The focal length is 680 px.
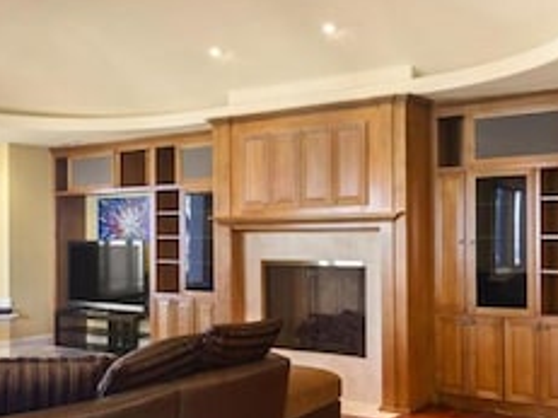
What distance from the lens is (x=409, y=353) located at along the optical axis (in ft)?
18.2

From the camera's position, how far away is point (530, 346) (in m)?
5.46

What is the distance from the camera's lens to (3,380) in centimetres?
269

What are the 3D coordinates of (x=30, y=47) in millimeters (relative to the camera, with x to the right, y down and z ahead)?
(-2131, -1374, 5810)

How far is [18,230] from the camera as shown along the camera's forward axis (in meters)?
8.43

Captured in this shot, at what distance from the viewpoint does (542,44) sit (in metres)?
4.83

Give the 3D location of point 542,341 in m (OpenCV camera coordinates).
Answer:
(2.07, 1.06, 5.42)

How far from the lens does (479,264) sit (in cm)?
575

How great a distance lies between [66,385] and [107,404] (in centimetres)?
19

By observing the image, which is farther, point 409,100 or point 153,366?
point 409,100

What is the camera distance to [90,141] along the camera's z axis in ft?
27.2

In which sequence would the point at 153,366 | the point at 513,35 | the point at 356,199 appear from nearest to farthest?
the point at 153,366 → the point at 513,35 → the point at 356,199

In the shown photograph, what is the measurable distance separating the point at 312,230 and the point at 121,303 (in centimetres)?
312

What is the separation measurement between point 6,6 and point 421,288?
3.90 metres

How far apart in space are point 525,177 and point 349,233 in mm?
1506

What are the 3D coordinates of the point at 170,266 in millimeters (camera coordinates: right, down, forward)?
(-1254, 671, 7742)

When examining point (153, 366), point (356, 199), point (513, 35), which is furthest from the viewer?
point (356, 199)

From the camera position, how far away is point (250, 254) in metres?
6.59

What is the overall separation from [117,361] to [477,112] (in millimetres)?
3906

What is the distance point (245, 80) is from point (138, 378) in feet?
12.0

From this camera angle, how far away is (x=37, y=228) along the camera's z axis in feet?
28.4

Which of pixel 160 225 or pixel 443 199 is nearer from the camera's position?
pixel 443 199
